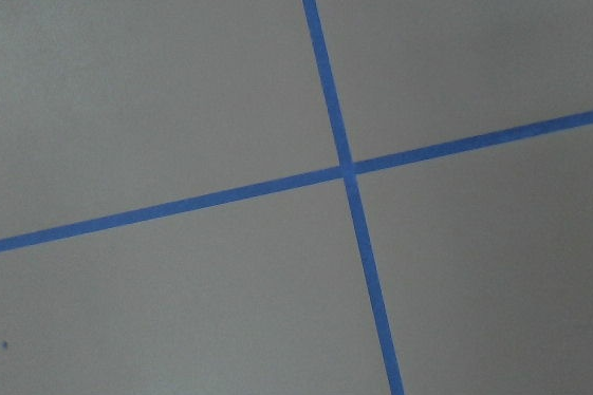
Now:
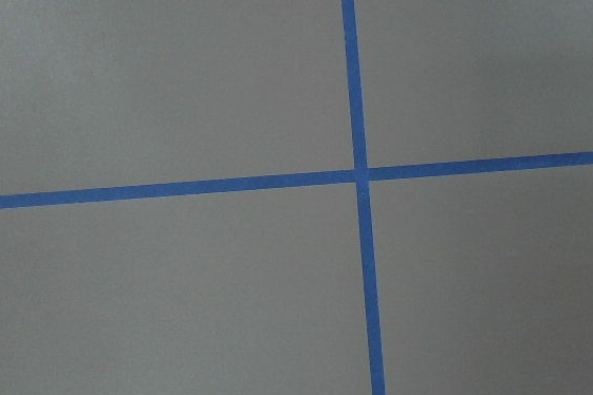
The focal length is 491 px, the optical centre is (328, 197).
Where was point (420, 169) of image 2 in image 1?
[405, 156]
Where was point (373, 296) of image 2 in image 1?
[375, 287]
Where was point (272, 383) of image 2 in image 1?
[289, 382]
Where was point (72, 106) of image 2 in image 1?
[56, 142]
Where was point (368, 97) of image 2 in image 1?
[344, 90]
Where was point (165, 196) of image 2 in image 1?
[160, 218]
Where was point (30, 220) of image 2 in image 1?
[37, 258]
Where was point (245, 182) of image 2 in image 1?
[235, 193]
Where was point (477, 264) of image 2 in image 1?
[474, 243]
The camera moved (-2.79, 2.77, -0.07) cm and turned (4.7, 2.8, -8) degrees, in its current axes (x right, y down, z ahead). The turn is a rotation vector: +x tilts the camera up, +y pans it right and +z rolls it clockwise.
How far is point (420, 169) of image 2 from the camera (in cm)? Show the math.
Match in image 1: (405, 156)
Lens distortion: small
Corrected for the turn = (405, 156) rotated by (-4.7, -2.8, 8) degrees = (383, 206)
Shift in x = 383 - 420 = -37 px
Pixels from centre = 383 - 328 = 55 px
Depth = (focal length · move right - pixels from centre · move ahead) / shift = (491 · (-2.79) - 55 · (-0.07)) / (-37) = (-1369.89 - (-3.85)) / (-37) = -1366.04 / (-37) = 36.9 cm
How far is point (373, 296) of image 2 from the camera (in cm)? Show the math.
Match in image 1: (375, 287)
Lens distortion: small
Corrected for the turn = (375, 287) rotated by (-4.7, -2.8, 8) degrees = (336, 333)
Shift in x = 336 - 373 = -37 px
Pixels from centre = 336 - 328 = 8 px
Depth = (focal length · move right - pixels from centre · move ahead) / shift = (491 · (-2.79) - 8 · (-0.07)) / (-37) = (-1369.89 - (-0.56)) / (-37) = -1369.33 / (-37) = 37.0 cm
